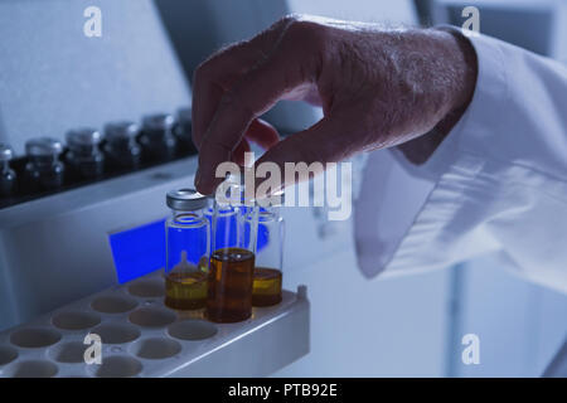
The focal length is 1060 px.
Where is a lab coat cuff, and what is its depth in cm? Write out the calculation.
Pixel: (427, 181)
Edge pixels: (367, 275), (503, 58)
Apparent span = √((503 - 367)² + (275 - 58)²) = 256 px
Actual span ≈ 16.0 cm
Depth = focal length · actual span / apparent span = 1060 · 16.0 / 256 = 66.2 cm
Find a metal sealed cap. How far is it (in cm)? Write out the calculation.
Pixel: (185, 199)
Edge pixels: (166, 198), (207, 200)
Apparent span = √((207 - 166)² + (200 - 198)²) = 41 px
Actual span ≈ 2.0 cm
Depth = focal length · actual span / apparent span = 1060 · 2.0 / 41 = 51.7 cm
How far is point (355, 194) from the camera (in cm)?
73.7
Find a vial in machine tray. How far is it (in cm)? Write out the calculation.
Pixel: (187, 249)
Edge pixels: (185, 309), (188, 189)
Apparent span = √((188 - 185)² + (309 - 189)²) = 120 px
Actual span ≈ 6.3 cm
Depth = focal length · actual span / apparent span = 1060 · 6.3 / 120 = 55.6 cm
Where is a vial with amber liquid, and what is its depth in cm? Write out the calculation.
Pixel: (231, 256)
Edge pixels: (228, 321), (233, 178)
Apparent span = √((233 - 228)² + (321 - 178)²) = 143 px
Actual span ≈ 7.3 cm
Depth = focal length · actual span / apparent span = 1060 · 7.3 / 143 = 54.1 cm
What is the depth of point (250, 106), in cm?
51.7
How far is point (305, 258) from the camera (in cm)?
70.0
